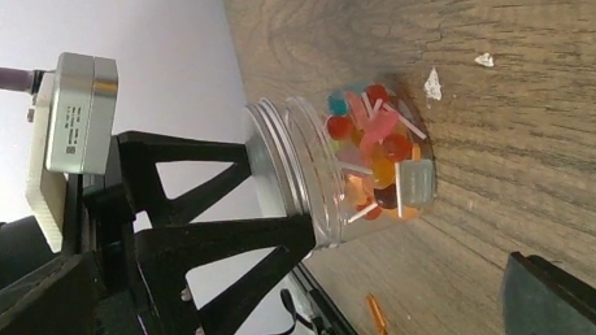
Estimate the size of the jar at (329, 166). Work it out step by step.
True size ≈ 9.5 cm
Edge pixels: (254, 179), (430, 150)
Size in pixels = √((430 - 254)² + (179 - 150)²) = 178 px
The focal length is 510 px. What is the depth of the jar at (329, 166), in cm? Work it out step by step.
Depth = focal length · true size / size in pixels = 510 · 9.5 / 178 = 27.2 cm
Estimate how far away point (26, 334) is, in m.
0.072
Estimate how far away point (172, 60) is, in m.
0.730
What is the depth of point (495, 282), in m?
0.223
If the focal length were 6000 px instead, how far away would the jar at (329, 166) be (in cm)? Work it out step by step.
Depth = focal length · true size / size in pixels = 6000 · 9.5 / 178 = 320.2 cm
